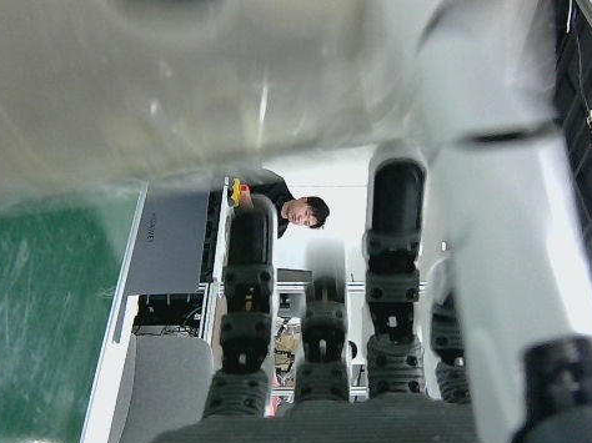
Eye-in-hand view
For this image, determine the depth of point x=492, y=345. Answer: Approximately 8 centimetres.
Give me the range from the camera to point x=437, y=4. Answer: Depth: 10 centimetres.
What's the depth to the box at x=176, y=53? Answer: About 14 centimetres from the camera.
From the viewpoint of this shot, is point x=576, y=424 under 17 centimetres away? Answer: yes
